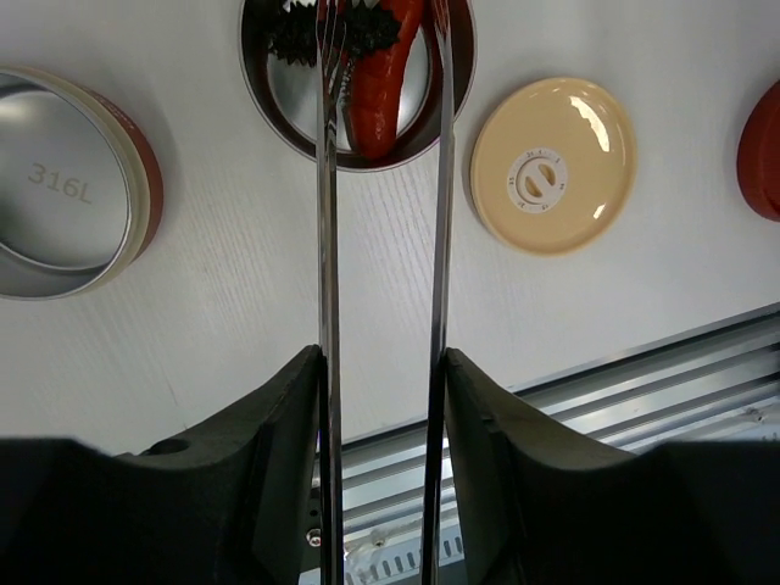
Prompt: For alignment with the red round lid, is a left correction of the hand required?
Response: Nope

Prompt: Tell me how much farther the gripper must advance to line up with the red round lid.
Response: 21.5 centimetres

